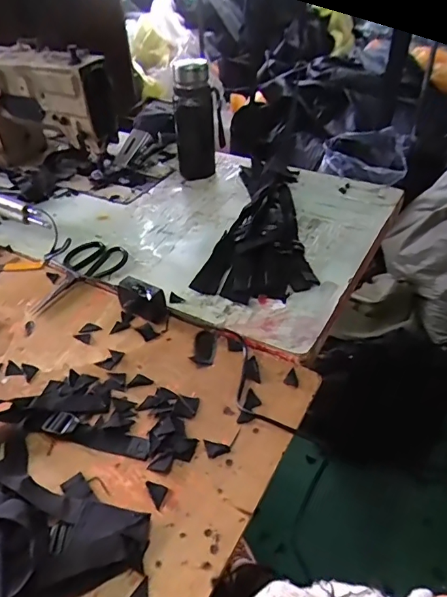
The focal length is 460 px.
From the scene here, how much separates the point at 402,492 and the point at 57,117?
45.23 inches

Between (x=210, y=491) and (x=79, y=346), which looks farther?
(x=79, y=346)

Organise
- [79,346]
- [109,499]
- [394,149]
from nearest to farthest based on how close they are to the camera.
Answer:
[109,499] → [79,346] → [394,149]

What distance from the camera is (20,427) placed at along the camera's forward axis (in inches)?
20.71

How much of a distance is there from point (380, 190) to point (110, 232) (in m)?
0.489

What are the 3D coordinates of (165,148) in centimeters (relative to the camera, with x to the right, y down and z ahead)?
(-13.1, -34.1, 105.5)

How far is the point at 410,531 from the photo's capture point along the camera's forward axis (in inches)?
43.16

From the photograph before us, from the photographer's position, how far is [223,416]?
551 millimetres

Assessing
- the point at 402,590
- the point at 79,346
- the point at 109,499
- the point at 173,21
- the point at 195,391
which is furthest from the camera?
the point at 173,21

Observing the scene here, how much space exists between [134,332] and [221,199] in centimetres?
34.0

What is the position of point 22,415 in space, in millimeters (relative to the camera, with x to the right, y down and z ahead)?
(-231, 134, 534)

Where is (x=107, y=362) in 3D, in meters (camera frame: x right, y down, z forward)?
(-0.152, 0.084, 0.609)

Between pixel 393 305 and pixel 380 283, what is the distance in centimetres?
7.6

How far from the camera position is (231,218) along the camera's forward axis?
0.815 m

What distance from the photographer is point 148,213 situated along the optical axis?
85.2 centimetres

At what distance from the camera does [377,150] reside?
1.275 meters

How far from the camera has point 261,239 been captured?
704 mm

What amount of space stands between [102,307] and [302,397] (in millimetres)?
320

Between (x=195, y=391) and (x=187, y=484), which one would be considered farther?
(x=195, y=391)

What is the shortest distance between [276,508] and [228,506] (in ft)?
2.509

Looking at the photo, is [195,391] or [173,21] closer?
[195,391]

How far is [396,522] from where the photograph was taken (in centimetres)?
111.5

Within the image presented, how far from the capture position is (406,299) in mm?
1387
